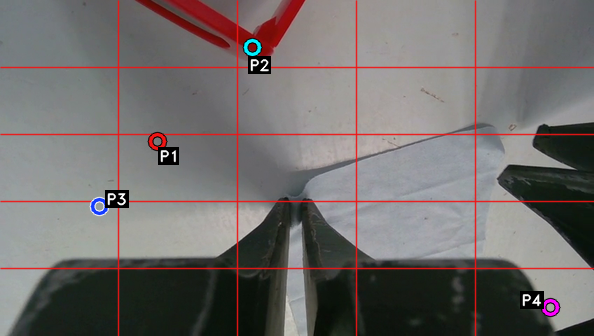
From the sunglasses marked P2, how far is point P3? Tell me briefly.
I'd say 10.6 centimetres.
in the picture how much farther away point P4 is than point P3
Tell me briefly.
It's 14.2 centimetres farther away.
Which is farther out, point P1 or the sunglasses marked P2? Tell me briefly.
point P1
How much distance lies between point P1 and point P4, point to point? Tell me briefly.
Estimated: 35.4 centimetres.
